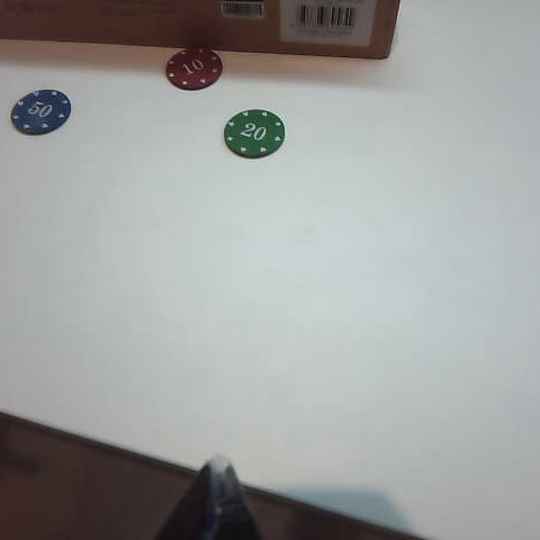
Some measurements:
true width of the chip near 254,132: 4 centimeters
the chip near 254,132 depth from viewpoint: 32 centimeters
